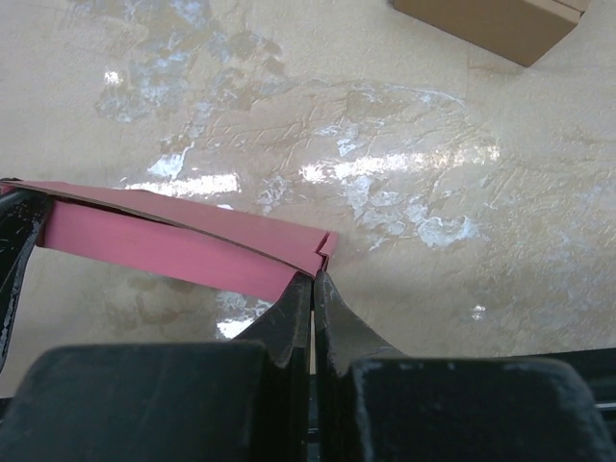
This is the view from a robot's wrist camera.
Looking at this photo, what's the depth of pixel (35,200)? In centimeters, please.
Approx. 15.1 centimeters
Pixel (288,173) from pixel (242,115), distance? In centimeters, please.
Approx. 4.8 centimeters
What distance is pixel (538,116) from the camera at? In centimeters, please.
Approx. 22.6 centimeters
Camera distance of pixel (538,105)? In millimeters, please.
Approx. 226 millimeters
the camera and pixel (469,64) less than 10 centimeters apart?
No
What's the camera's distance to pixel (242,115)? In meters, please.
Approx. 0.239 meters
